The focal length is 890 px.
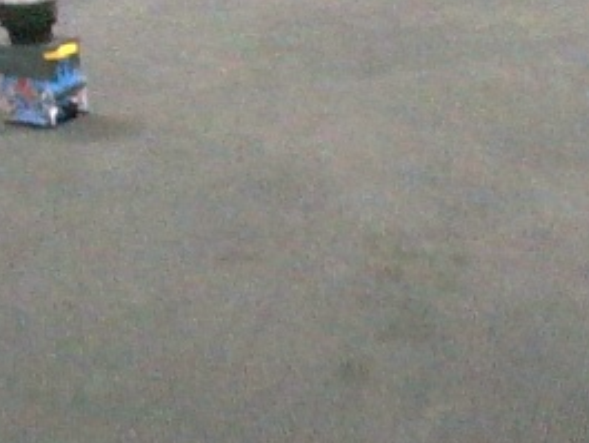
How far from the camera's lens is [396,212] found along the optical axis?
0.38 m

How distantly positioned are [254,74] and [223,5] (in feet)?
0.76

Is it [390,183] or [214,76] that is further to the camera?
[214,76]

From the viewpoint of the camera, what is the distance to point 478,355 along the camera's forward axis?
27.9 cm

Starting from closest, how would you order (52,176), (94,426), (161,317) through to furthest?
(94,426) → (161,317) → (52,176)

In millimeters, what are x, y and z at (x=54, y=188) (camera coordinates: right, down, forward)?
(-106, -14, 410)

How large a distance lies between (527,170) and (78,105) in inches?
9.47

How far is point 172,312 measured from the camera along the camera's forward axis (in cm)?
30.7

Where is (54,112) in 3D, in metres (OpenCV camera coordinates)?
(-0.123, -0.054, 0.480)

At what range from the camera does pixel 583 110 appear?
1.685 ft

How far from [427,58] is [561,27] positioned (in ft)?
0.51

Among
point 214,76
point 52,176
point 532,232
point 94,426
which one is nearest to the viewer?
point 94,426

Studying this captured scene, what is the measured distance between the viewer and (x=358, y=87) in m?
0.56

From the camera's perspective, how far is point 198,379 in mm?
271

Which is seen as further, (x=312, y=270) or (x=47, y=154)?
(x=47, y=154)

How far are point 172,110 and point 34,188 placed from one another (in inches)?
4.70

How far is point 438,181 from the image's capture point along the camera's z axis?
1.355 ft

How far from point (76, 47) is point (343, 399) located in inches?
11.51

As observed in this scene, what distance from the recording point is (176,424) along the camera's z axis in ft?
0.83

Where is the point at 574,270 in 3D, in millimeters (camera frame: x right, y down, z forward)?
(105, 18, 329)

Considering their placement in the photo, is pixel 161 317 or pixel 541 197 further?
pixel 541 197

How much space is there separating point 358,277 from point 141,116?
21.5 centimetres

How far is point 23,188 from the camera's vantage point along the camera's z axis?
16.16 inches
